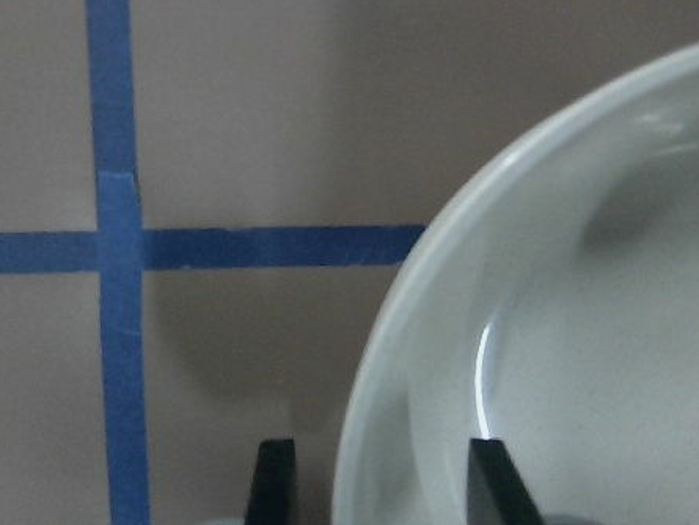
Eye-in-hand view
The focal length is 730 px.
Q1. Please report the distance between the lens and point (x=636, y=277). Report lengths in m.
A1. 0.172 m

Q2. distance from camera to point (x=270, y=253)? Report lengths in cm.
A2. 17.5 cm

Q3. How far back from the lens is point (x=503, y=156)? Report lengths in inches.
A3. 6.5 in

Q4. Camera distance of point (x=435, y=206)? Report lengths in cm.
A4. 17.7 cm

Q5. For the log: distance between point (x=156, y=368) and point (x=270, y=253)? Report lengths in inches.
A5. 1.6 in

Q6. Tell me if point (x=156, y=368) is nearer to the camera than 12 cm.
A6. No

